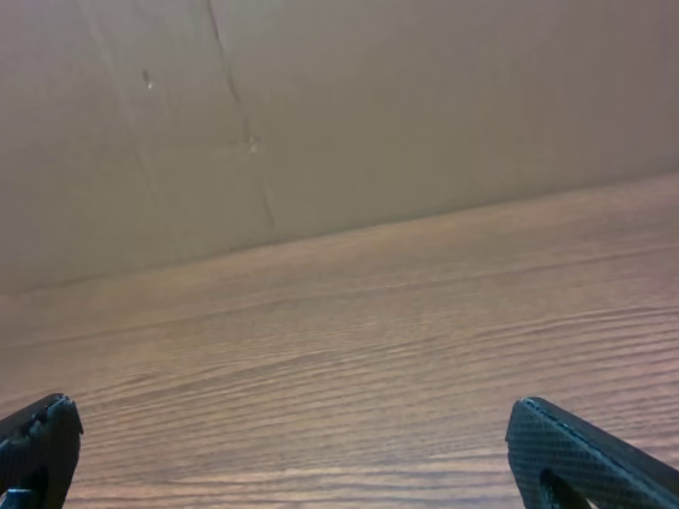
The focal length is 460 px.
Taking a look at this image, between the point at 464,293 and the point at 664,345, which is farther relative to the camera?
the point at 464,293

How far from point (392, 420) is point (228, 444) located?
0.401 ft

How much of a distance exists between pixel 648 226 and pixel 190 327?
0.49 meters

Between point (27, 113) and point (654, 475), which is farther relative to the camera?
point (27, 113)

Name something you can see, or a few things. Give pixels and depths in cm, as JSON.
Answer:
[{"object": "cardboard wall", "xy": [410, 99], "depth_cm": 57.2}]

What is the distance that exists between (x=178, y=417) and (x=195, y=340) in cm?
11.1

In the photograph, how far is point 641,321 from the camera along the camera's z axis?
0.38 m

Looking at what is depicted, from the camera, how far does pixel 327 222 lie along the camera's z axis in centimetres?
64.4

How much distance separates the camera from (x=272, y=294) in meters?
0.52

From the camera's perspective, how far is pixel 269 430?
0.34 meters

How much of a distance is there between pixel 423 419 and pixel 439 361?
0.203ft

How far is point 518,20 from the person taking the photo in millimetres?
538

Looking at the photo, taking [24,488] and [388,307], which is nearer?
[24,488]

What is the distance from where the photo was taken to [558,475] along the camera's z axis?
0.08 m

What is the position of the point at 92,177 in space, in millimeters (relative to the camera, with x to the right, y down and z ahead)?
(-337, -106, 595)

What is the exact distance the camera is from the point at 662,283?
0.42m

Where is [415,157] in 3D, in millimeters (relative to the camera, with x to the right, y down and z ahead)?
(96, -125, 606)

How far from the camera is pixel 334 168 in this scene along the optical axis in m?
0.61
